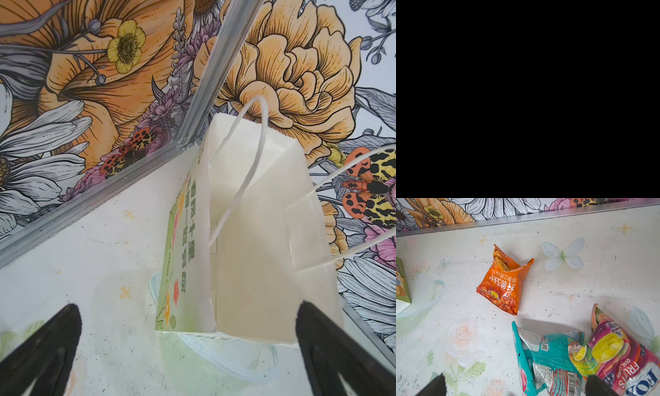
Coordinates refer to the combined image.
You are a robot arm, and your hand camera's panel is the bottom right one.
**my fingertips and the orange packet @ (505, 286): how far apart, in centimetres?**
about 25.2 centimetres

